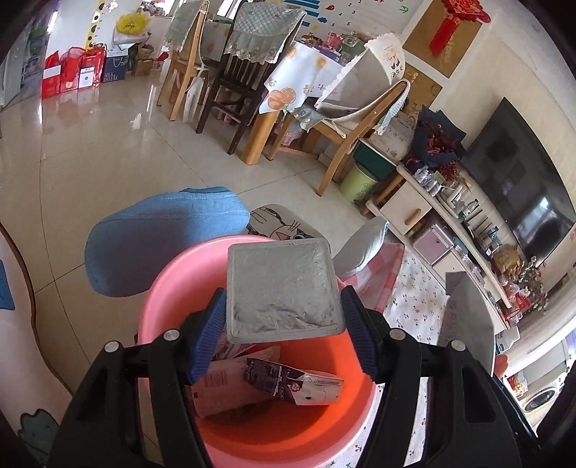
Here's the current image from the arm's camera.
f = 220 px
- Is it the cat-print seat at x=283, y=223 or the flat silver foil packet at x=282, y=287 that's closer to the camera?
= flat silver foil packet
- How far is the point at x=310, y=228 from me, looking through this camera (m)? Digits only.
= 0.672
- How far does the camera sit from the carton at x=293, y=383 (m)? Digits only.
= 0.161
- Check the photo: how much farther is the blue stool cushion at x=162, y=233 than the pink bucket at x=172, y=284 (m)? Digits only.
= 0.071
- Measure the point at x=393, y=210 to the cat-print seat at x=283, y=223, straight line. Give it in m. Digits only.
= 0.995
